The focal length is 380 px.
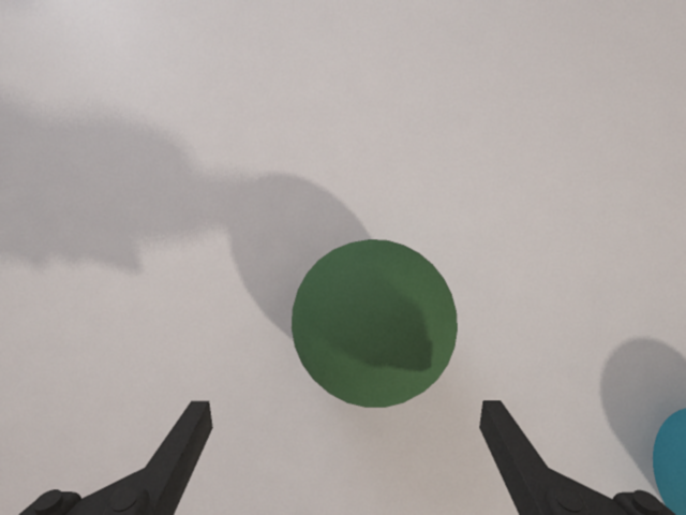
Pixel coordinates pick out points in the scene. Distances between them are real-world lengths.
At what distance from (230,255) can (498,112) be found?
0.176 metres

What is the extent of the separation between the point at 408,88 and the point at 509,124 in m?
0.064

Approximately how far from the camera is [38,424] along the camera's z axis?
156 mm

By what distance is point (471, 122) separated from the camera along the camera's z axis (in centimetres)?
22.4

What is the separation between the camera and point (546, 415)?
0.619 feet

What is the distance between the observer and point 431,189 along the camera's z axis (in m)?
0.210

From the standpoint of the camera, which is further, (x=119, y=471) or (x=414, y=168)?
(x=414, y=168)

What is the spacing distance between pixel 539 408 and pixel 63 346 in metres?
0.221

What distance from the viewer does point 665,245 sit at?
0.735ft

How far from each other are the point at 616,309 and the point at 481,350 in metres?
0.083

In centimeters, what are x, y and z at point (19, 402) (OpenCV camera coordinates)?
(-13.2, 5.9, 15.7)

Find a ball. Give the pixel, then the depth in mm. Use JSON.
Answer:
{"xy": [374, 323], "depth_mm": 122}

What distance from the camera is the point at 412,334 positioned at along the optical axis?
123mm

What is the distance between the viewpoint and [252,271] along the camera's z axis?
184mm

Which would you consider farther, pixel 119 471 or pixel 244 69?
pixel 244 69

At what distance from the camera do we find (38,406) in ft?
0.516

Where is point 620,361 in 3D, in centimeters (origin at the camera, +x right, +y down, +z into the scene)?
(14.6, 5.4, 20.2)

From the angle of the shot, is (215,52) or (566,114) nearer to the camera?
(215,52)
